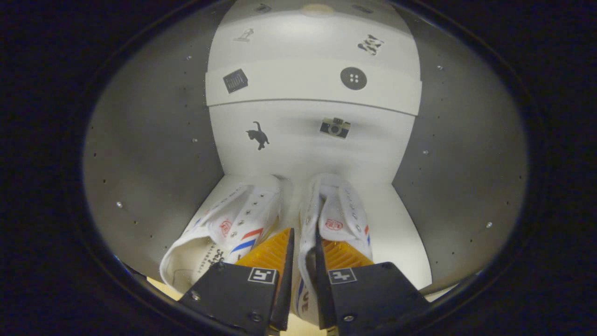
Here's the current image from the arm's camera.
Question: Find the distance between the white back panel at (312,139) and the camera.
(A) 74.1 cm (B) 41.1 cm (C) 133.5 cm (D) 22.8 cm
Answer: D

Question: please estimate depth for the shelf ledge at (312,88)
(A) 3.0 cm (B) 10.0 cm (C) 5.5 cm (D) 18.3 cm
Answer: D

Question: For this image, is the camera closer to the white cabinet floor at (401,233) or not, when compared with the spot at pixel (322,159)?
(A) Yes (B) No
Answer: A

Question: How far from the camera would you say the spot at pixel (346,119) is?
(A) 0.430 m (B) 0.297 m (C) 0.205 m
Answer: C

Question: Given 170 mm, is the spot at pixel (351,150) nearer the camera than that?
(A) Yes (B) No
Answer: B

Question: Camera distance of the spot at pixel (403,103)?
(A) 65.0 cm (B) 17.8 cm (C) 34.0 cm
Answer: B

